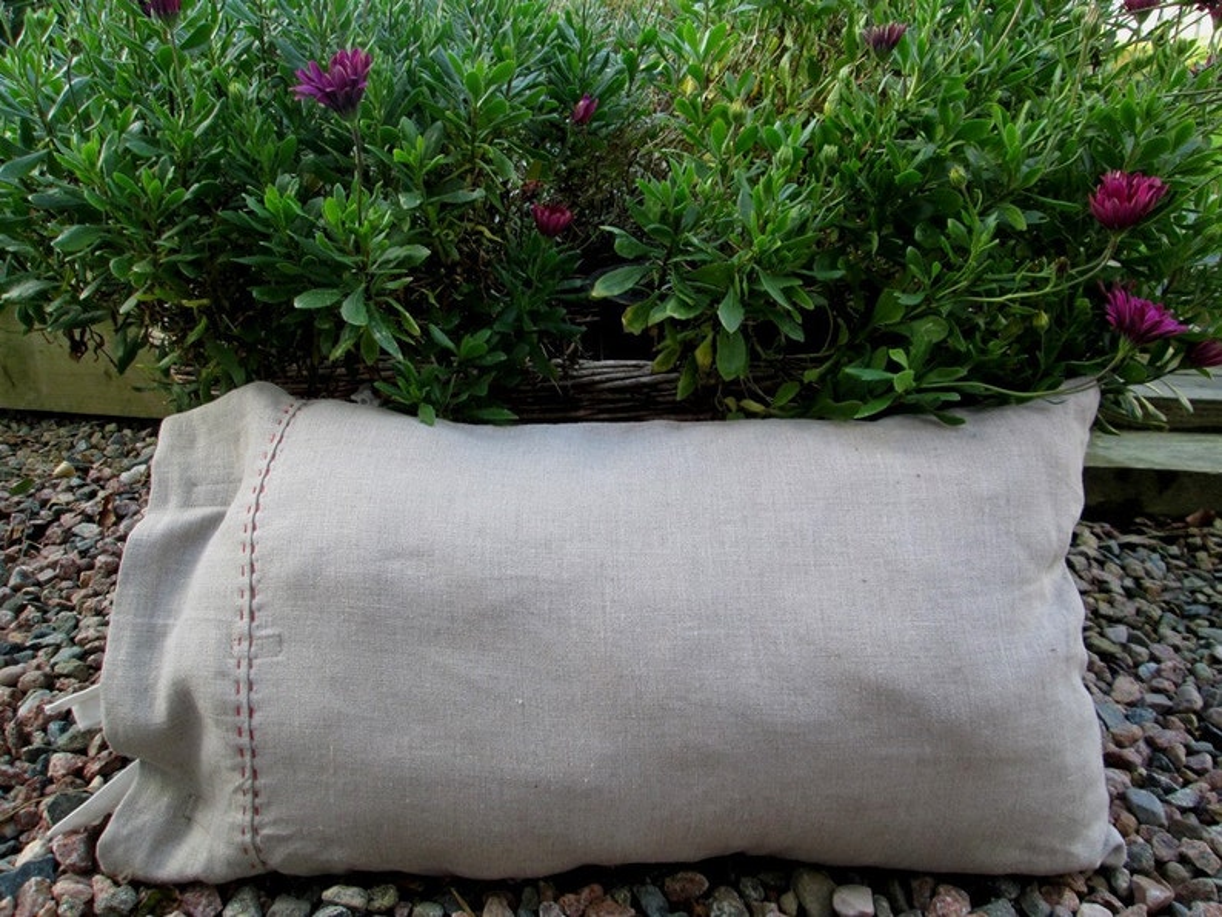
Operator: how long the linen cushion is?
[1] 44.8 in
[2] 21.7 in
[3] 5.1 in
[4] 10.6 in
Robot: [2] 21.7 in
Operator: What's the camera depth reading for the magenta flower @ (1141, 317)?
[1] 65.8 in
[2] 33.1 in
[3] 16.7 in
Robot: [2] 33.1 in
Operator: Compute the norm of the vector from the magenta flower @ (1141, 317) to the linen cushion @ (599, 645).
[1] 25.2 in
[2] 14.6 in
[3] 8.5 in
[4] 43.4 in
Robot: [2] 14.6 in
Operator: how long is the thing, the magenta flower @ (1141, 317)
[1] 0.6 in
[2] 1.1 in
[3] 1.8 in
Robot: [3] 1.8 in
